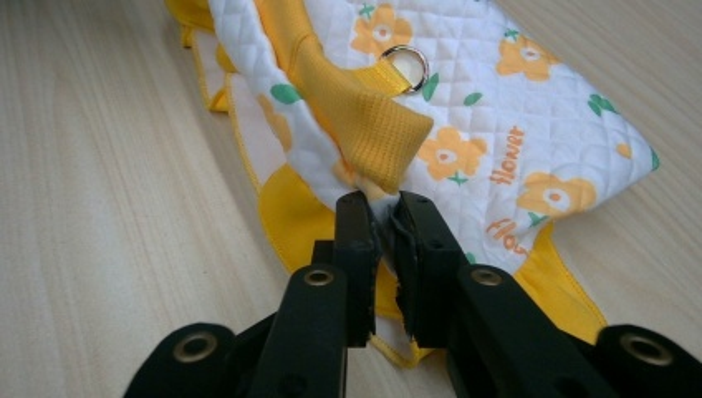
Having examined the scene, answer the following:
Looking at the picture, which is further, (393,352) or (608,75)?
(608,75)

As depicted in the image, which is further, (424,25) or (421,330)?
(424,25)

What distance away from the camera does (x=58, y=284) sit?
0.448 ft

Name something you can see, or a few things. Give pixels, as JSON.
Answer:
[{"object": "yellow ribbed band", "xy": [365, 116]}]

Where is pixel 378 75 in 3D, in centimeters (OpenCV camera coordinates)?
(1.3, -5.9, 17.2)

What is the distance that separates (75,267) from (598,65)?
29.4 centimetres

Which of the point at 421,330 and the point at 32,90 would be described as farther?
the point at 32,90

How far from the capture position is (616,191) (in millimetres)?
151

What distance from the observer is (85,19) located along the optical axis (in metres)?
0.20

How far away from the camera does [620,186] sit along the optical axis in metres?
0.15

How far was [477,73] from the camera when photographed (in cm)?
16.6

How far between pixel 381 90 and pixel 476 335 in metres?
0.13

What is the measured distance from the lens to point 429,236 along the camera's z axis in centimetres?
8.0

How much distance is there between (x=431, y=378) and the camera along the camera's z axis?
13.5 centimetres

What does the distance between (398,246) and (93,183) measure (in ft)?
0.46

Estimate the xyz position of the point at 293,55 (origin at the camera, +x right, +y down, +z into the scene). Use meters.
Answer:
(-0.018, -0.046, 0.115)

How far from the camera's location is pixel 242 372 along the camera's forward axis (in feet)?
0.20
